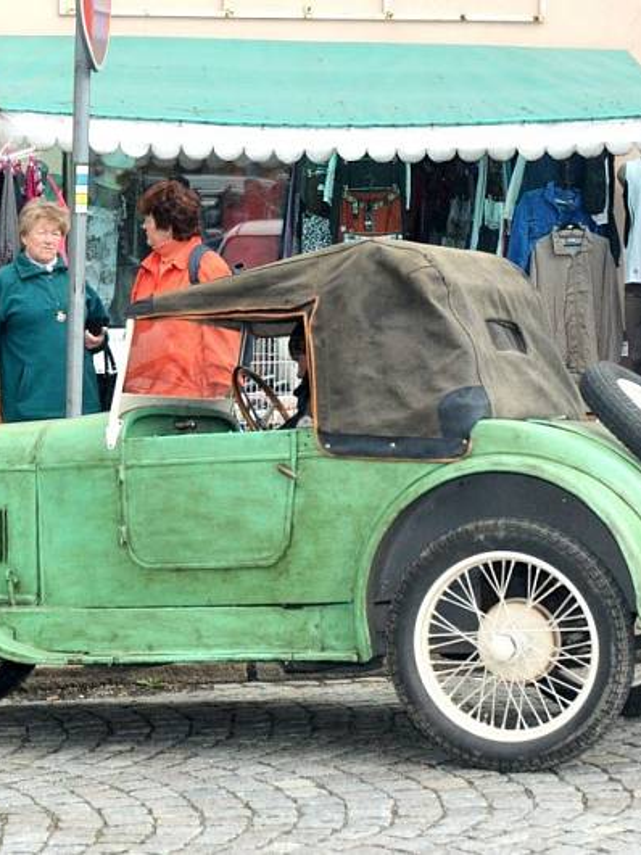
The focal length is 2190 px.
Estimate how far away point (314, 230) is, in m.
14.141
